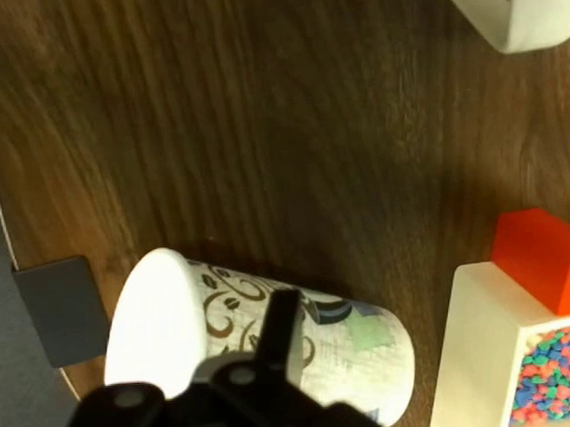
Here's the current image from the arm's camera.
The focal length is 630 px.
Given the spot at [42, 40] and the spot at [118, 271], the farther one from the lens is the spot at [118, 271].
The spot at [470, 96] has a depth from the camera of 11.8 inches.
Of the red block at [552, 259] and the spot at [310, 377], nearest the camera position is the spot at [310, 377].
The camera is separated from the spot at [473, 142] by 12.3 inches.
